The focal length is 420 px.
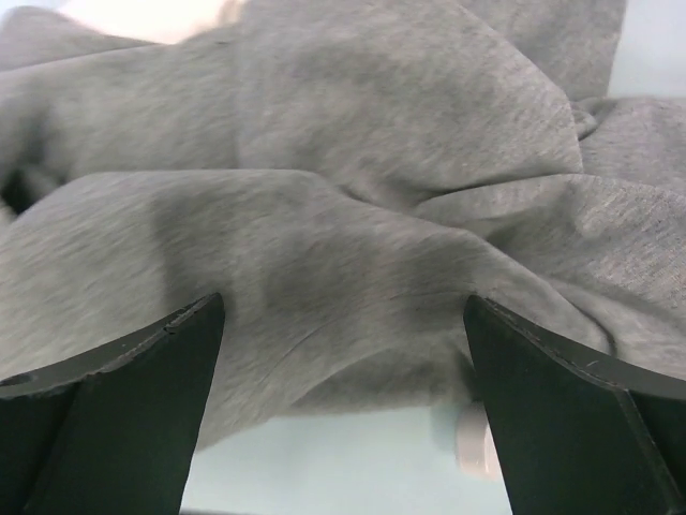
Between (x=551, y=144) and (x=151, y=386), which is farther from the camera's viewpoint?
(x=551, y=144)

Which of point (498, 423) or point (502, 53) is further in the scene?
point (502, 53)

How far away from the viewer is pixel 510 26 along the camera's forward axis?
0.559ft

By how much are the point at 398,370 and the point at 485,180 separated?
91 millimetres

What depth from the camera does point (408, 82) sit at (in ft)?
0.490

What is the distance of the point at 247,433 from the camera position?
0.203 meters

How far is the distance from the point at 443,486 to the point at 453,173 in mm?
148

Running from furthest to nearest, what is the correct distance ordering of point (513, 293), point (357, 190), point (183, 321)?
point (357, 190), point (513, 293), point (183, 321)

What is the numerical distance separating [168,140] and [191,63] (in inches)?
1.23

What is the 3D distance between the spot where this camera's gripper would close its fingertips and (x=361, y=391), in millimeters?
59

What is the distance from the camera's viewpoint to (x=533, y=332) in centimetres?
10.6

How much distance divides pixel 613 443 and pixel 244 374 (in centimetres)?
11.3

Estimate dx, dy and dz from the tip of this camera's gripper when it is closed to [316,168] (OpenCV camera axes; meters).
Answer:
(-0.010, -0.051, 0.007)

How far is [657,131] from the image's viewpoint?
170 mm

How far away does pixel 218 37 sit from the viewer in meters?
0.166

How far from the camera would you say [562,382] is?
0.084 meters

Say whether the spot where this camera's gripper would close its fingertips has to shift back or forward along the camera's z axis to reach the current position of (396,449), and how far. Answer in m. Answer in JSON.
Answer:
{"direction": "forward", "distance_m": 0.052}

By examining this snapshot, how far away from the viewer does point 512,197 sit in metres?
0.153

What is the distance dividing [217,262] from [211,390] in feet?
0.146

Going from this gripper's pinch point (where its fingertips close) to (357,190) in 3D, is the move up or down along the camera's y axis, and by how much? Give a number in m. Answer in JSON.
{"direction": "up", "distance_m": 0.043}

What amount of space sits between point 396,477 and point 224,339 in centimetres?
11.6

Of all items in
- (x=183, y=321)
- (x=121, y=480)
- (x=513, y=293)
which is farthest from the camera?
(x=513, y=293)

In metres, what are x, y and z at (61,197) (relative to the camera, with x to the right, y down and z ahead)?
(-0.098, -0.021, 0.142)

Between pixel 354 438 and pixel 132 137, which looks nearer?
pixel 132 137

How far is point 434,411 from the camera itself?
0.662 ft

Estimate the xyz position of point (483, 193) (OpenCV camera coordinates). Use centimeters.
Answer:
(5.0, -2.5, 15.5)

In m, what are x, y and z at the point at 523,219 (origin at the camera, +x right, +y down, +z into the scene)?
(0.067, -0.016, 0.158)
